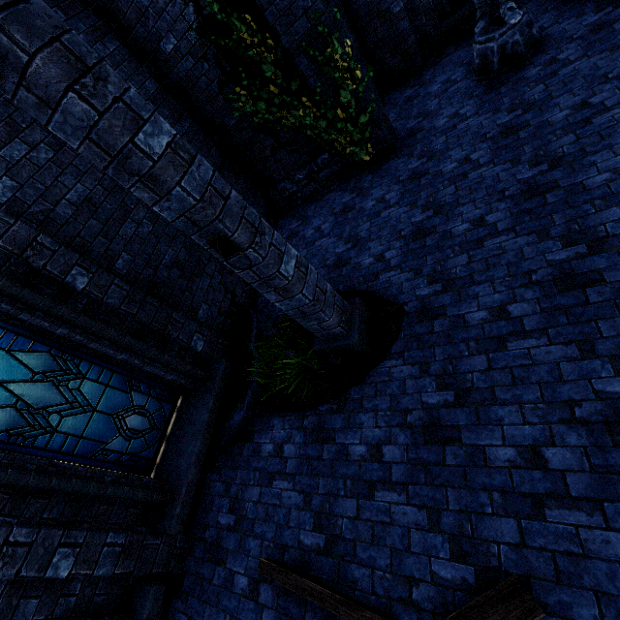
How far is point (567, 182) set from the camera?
3.83 metres

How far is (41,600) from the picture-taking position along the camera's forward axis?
3.22 meters

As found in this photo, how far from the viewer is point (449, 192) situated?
4.96m

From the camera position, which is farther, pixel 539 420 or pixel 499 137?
pixel 499 137

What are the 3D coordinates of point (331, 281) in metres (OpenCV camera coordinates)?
(0.39, -0.52, 5.60)

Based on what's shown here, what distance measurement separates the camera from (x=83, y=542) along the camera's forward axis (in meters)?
3.55

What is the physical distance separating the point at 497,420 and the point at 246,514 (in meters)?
3.36

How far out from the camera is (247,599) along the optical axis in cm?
357

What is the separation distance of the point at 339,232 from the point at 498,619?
18.4 feet

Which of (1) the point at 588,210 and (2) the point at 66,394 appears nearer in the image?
(1) the point at 588,210

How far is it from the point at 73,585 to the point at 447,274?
576cm

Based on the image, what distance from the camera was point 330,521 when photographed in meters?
3.46

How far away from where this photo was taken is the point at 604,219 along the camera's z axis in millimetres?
3352

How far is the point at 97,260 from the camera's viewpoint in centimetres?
443

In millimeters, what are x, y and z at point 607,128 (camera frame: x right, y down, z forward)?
(3722, -2269, 3873)

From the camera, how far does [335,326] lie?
12.9 ft

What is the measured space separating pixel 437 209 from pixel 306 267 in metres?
2.71

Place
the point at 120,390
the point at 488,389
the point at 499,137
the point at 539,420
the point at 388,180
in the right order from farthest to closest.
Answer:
the point at 388,180 → the point at 499,137 → the point at 120,390 → the point at 488,389 → the point at 539,420

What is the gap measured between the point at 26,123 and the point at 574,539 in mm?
7346

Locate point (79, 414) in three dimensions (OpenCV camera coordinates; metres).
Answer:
(-3.09, 1.40, 4.17)

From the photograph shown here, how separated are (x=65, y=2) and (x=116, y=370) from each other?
5.90 meters

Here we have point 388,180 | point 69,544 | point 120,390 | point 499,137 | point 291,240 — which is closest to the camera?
point 69,544
